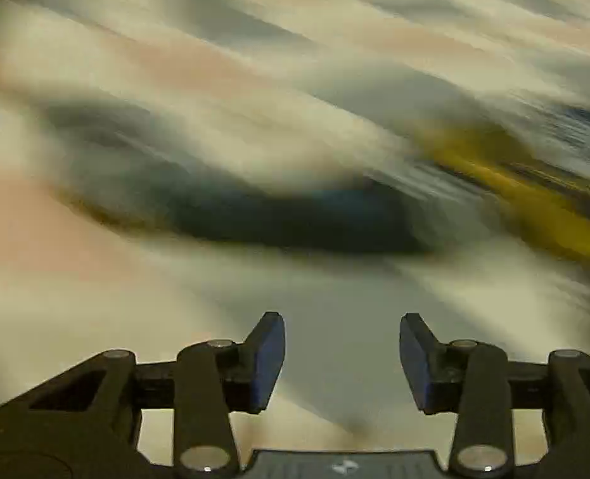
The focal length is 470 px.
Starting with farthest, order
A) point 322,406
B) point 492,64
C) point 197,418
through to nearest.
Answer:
point 492,64
point 322,406
point 197,418

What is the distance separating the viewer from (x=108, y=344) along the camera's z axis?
225 millimetres

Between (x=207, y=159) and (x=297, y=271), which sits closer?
(x=297, y=271)

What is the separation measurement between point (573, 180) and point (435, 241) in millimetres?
164

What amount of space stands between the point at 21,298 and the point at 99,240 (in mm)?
66

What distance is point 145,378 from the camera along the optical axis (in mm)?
91

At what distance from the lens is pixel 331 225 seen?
1.021 ft

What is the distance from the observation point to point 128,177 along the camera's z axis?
1.089 feet

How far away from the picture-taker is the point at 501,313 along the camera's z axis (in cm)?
28.2

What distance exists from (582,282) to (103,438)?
0.322m

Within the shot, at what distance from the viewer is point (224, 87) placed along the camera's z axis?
1.472 feet

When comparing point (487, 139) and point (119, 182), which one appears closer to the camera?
point (119, 182)

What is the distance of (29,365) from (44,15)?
0.390 m

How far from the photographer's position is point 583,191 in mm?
349

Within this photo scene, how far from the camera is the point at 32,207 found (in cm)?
27.5

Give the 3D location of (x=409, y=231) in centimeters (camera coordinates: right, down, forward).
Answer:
(7.6, -0.5, 31.3)

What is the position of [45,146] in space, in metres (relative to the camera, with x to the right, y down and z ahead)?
(-0.200, -0.070, 0.335)

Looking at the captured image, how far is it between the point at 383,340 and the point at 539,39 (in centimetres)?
53.1

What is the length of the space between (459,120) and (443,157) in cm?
6.9

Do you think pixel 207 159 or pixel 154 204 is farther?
pixel 207 159

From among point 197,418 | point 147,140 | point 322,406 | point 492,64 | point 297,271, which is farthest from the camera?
point 492,64

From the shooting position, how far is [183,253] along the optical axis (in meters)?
0.282

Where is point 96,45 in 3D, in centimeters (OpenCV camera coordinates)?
(-20.9, -19.4, 42.8)
